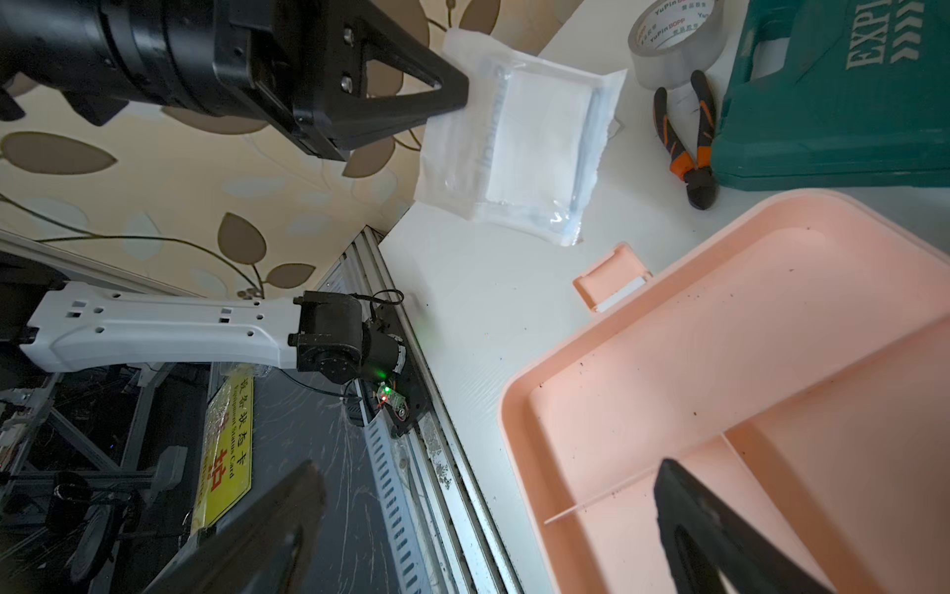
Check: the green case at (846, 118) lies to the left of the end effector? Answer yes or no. no
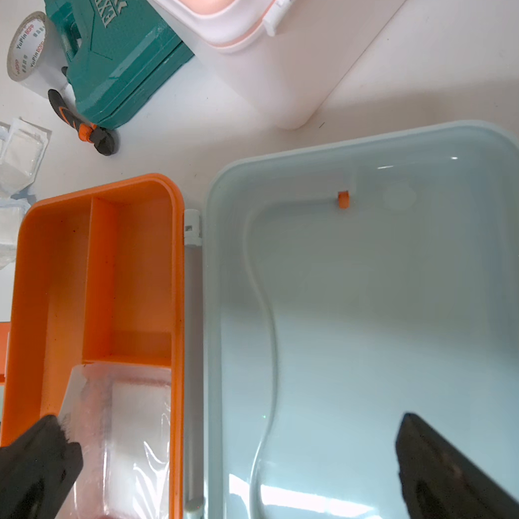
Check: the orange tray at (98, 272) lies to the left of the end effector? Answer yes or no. yes
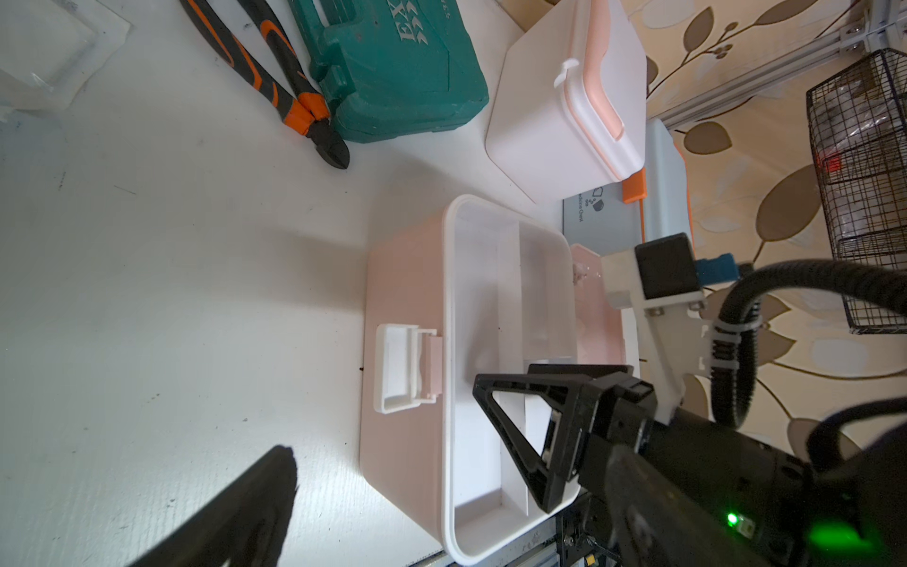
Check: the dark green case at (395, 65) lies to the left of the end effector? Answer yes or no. yes
